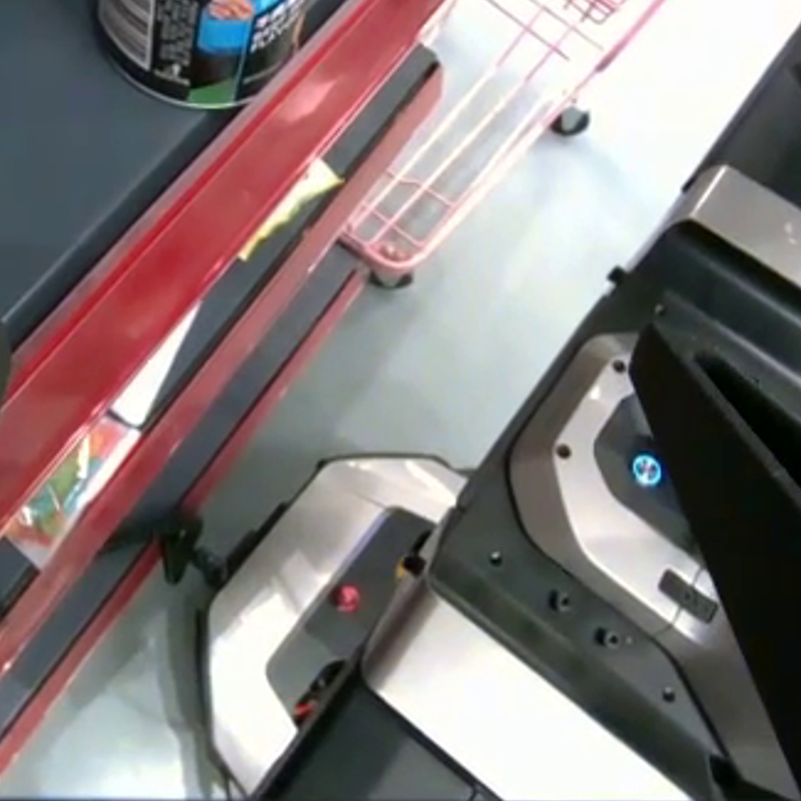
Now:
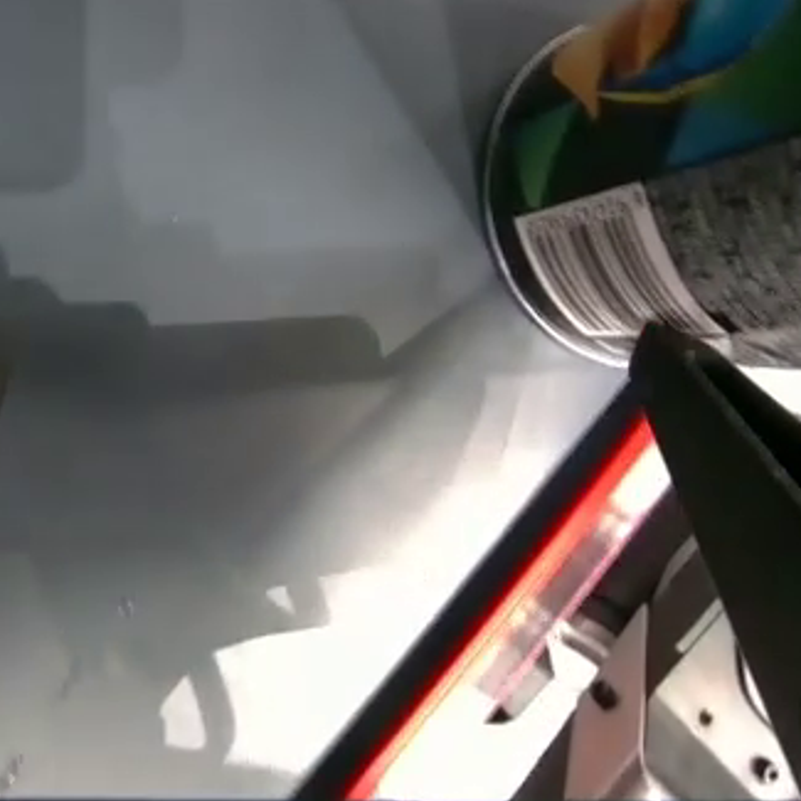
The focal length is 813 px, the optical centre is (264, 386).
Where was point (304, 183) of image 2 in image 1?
[3, 1]
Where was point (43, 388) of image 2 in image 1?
out of view
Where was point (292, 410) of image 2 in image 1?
out of view
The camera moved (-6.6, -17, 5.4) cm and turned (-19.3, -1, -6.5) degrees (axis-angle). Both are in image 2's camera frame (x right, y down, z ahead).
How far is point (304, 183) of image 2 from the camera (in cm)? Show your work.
Match in image 1: (3, 1)
Lens distortion: small
Corrected for the turn = (3, 1) rotated by (19.3, 1, 6.5) degrees = (24, -451)
Parallax in y = -451 − 183 = -634 px
Pixels from centre = -451 − 386 = -837 px
Depth = (focal length × move down − pixels from centre × move ahead) / parallax = (813 × (-17) − (-837) × 5.4) / (-634) = (-13821 − (-4519.8)) / (-634) = -9301.2 / (-634) = 14.7 cm
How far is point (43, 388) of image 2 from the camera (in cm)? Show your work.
Match in image 1: out of view, so can't triangulate
Estimated depth ≈ 13.8 cm
